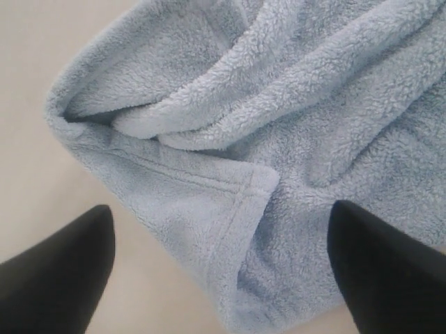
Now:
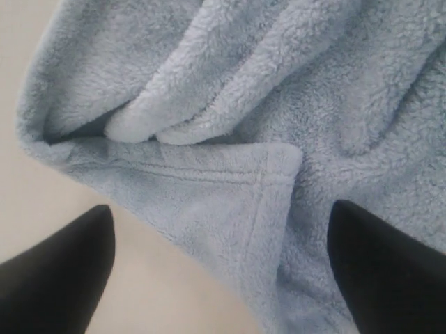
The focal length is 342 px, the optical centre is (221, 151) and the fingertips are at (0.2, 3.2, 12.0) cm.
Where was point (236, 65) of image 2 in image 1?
[244, 98]
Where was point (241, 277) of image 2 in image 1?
[210, 263]
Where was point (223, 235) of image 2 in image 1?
[201, 229]
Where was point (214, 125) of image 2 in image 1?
[215, 139]
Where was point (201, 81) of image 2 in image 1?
[216, 103]
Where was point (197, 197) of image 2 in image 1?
[182, 196]
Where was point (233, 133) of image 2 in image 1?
[226, 150]
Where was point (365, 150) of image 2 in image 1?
[326, 184]
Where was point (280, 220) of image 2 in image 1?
[253, 224]
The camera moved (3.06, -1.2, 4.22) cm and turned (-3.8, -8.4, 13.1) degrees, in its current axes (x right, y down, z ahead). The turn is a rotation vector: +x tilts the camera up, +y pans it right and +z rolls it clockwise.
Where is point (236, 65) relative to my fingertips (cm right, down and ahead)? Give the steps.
Same point in image 1: (244, 98)
Lens distortion: small
Without the rotation = (244, 98) rotated by (3.8, 8.4, -13.1) degrees = (280, 64)
Parallax in x = 280 - 236 = 44 px
Pixels from centre = 280 - 221 = 59 px
Depth = (focal length * move right - pixels from centre * move ahead) / parallax = (342 * 3.06 - 59 * 4.22) / 44 = (1046.52 - 248.98) / 44 = 797.54 / 44 = 18.1 cm
Right of the camera = (x - centre x) * depth / focal length = (236 - 221) * 18.1 / 342 = 0.8 cm
Down from the camera = (y - centre y) * depth / focal length = (65 - 151) * 18.1 / 342 = -4.6 cm
From the fingertips = (right, down, depth) - fingertips = (0.8, -4.6, 18.1) - (0.2, 3.2, 12.0) = (0.6, -7.8, 6.1) cm
If I closed now, would that point be between the fingertips? no
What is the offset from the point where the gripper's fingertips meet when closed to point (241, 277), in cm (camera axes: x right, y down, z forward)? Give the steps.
Same point in image 1: (210, 263)
Lens distortion: small
Without the rotation = (210, 263) rotated by (3.8, 8.4, -13.1) degrees = (283, 234)
Parallax in y = 234 - 277 = -43 px
Pixels from centre = 234 - 151 = 83 px
Depth = (focal length * move down - pixels from centre * move ahead) / parallax = (342 * (-1.2) - 83 * 4.22) / (-43) = (-410.4 - 350.26) / (-43) = -760.66 / (-43) = 17.7 cm
Right of the camera = (x - centre x) * depth / focal length = (241 - 221) * 17.7 / 342 = 1.0 cm
Down from the camera = (y - centre y) * depth / focal length = (277 - 151) * 17.7 / 342 = 6.5 cm
From the fingertips = (right, down, depth) - fingertips = (1.0, 6.5, 17.7) - (0.2, 3.2, 12.0) = (0.8, 3.3, 5.7) cm
If I closed now, would that point be between the fingertips? no
